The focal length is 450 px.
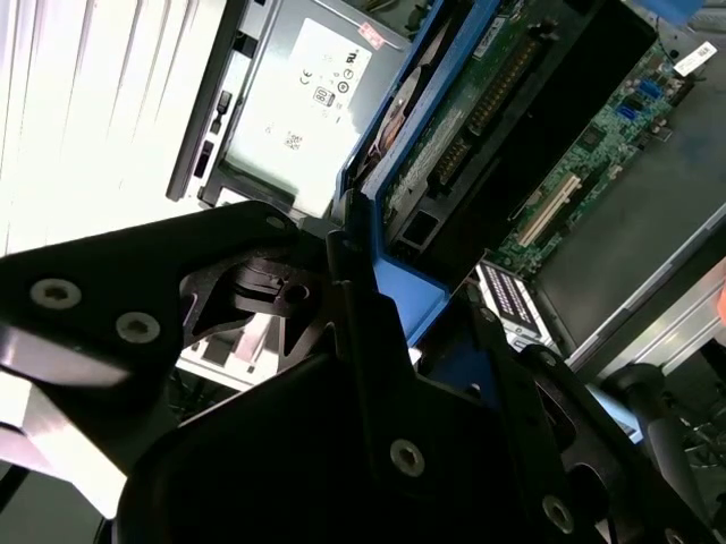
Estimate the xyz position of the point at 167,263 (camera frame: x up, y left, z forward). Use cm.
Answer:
(0.1, 3.6, 8.3)

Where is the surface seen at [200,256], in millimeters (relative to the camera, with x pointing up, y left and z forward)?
(3, 32, 88)

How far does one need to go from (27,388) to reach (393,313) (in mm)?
65

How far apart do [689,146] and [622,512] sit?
38.6 cm

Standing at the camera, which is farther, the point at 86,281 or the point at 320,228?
the point at 320,228

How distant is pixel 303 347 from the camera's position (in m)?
0.103

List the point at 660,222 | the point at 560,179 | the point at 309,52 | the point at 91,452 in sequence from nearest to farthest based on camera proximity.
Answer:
the point at 91,452, the point at 309,52, the point at 660,222, the point at 560,179

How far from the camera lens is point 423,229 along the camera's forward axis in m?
0.129

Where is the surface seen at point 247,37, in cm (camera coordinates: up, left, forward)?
(13.1, 6.4, 25.1)

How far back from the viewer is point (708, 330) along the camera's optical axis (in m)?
0.559

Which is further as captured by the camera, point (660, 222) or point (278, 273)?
point (660, 222)

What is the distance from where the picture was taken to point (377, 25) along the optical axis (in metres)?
0.254

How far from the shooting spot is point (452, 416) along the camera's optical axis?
83 millimetres

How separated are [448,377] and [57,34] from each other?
48.3 cm

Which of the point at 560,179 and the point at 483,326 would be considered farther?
the point at 560,179

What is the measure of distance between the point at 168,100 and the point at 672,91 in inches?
18.30

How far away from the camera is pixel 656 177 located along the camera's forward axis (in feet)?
1.276

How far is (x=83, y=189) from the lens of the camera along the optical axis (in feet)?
1.590

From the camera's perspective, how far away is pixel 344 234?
12.1 cm

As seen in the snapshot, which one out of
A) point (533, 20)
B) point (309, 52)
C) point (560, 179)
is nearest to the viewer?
point (533, 20)

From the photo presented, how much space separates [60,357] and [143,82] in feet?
1.449

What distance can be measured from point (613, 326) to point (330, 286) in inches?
12.57

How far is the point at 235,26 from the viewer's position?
247 millimetres
